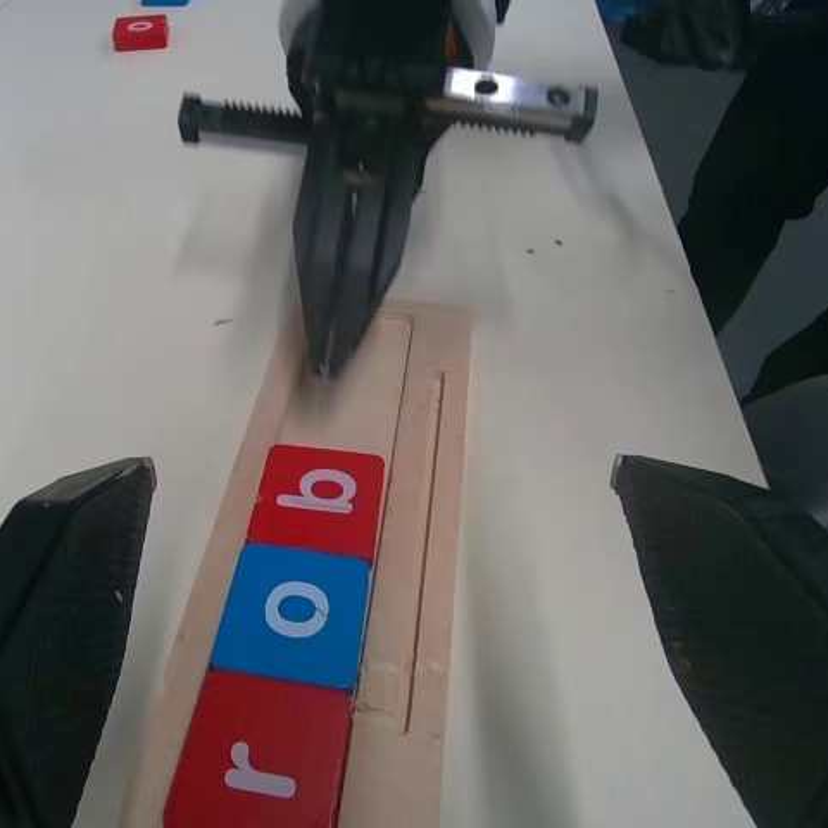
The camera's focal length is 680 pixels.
> For my lab report, what is the width of the blue block at (297,602)?
31 millimetres
> For the long pale wooden tray at (395,406) and the red tile at (266,746), which is farther from the camera?
The long pale wooden tray
> How much is the distance from the blue block at (297,602) to the red tile at (266,746)?
31 millimetres
